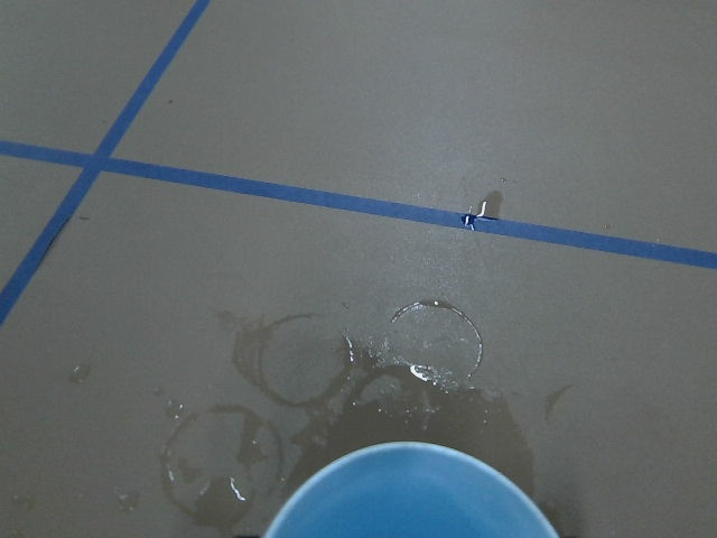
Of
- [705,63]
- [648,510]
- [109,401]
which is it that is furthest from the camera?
[705,63]

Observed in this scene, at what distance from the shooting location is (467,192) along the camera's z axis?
28.5 cm

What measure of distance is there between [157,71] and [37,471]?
0.25 m

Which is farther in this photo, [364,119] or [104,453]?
[364,119]

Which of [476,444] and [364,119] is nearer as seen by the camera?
[476,444]

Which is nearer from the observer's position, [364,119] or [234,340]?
[234,340]

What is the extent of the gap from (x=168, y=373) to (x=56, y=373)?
50 mm

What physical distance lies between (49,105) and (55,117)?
0.040 feet

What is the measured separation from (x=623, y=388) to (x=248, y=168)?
220 mm

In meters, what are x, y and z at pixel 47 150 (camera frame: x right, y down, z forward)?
(-0.181, -0.068, 0.299)

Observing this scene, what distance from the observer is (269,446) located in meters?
0.21

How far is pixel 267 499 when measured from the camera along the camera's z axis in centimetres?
20.2

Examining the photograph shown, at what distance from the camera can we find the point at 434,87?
1.085ft

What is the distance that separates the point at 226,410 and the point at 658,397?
0.613 feet

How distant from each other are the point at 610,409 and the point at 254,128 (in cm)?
24.0

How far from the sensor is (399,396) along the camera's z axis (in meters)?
0.22

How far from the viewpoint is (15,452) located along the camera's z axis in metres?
0.21

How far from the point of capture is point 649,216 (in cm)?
27.7

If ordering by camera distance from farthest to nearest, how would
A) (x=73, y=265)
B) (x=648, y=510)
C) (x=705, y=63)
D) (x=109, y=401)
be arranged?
(x=705, y=63), (x=73, y=265), (x=109, y=401), (x=648, y=510)

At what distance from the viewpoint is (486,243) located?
10.52 inches

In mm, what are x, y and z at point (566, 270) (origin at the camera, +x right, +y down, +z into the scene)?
(104, 2, 259)

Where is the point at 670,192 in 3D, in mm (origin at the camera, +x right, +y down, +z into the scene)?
(173, -42, 287)

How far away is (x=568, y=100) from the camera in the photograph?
0.33 meters
